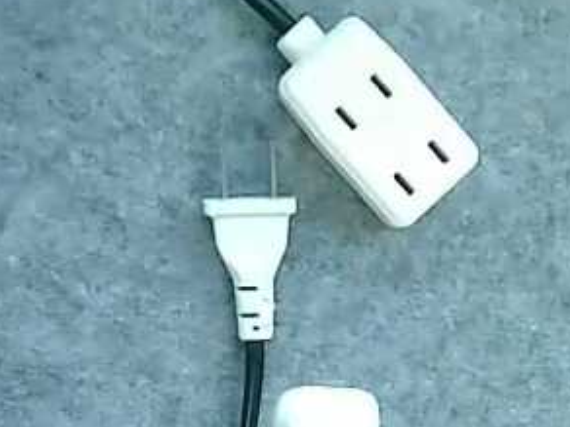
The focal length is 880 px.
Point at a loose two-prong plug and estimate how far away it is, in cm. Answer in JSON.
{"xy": [250, 240], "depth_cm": 23.1}
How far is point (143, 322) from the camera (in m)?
0.239
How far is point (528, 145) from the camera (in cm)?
25.2
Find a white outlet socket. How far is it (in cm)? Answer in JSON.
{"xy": [377, 116], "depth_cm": 22.2}
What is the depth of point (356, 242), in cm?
24.7
